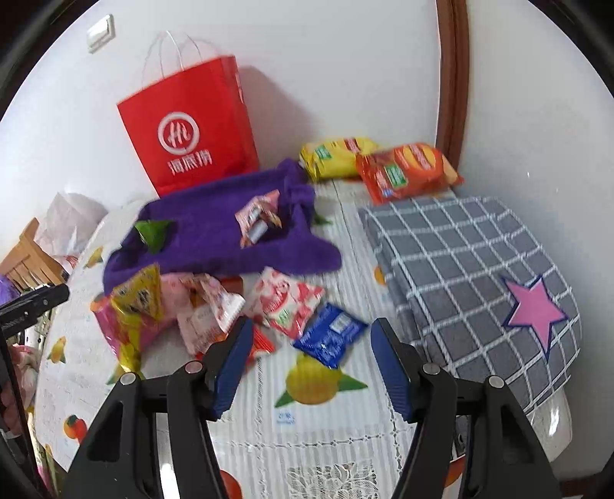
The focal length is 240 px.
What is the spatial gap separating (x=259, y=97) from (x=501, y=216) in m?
0.52

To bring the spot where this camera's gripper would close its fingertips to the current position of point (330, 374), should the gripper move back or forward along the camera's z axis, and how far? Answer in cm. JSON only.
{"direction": "forward", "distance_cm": 7.9}

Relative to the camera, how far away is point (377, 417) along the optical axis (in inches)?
6.81

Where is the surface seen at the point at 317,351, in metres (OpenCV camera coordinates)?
(0.005, 0.086, 0.215)

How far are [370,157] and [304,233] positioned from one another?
201 millimetres

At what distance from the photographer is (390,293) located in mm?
257

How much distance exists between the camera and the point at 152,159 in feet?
1.18

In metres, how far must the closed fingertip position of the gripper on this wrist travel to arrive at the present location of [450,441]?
0.10

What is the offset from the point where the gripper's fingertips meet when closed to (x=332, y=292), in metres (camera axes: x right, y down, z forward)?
(0.022, 0.000, 0.143)

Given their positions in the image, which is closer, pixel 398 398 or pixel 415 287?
pixel 398 398

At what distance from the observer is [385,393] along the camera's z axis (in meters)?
0.19

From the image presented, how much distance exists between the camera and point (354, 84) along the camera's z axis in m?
0.40

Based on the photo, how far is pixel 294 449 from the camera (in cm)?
15.9

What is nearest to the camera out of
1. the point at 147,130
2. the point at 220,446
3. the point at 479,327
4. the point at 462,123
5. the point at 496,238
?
the point at 220,446

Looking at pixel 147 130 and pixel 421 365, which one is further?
pixel 147 130

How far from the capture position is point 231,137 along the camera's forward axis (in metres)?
0.36

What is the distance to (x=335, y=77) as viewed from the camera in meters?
0.39

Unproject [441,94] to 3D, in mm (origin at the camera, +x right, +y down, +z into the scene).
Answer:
(314, -409, 407)

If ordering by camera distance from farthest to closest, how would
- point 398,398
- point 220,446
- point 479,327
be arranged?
point 479,327, point 220,446, point 398,398

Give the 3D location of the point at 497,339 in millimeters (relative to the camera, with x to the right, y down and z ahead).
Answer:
(184, 78, 173)

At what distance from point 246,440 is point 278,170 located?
414 mm

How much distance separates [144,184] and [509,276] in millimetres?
797

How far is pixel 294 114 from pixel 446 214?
0.38 meters

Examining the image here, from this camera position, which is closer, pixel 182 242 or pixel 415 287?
pixel 415 287

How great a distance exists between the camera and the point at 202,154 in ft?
1.23

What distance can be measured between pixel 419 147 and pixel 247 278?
377 millimetres

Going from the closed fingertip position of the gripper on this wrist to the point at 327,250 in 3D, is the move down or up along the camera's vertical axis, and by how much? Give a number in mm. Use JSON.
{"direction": "up", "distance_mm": 50}
